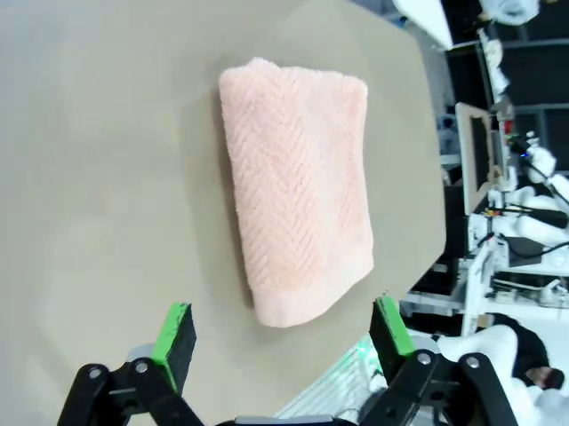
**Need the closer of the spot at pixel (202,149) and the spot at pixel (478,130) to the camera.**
the spot at pixel (202,149)

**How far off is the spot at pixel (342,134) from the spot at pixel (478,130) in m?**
~1.921 m

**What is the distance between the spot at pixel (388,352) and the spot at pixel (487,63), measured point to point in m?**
~4.464 m

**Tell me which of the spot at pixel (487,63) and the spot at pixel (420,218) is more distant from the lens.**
the spot at pixel (487,63)

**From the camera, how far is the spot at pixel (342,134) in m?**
~0.356 m

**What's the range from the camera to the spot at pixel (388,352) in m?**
~0.113 m

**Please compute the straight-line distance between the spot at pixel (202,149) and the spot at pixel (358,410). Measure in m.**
~0.863 m

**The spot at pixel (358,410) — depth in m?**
~0.808 m

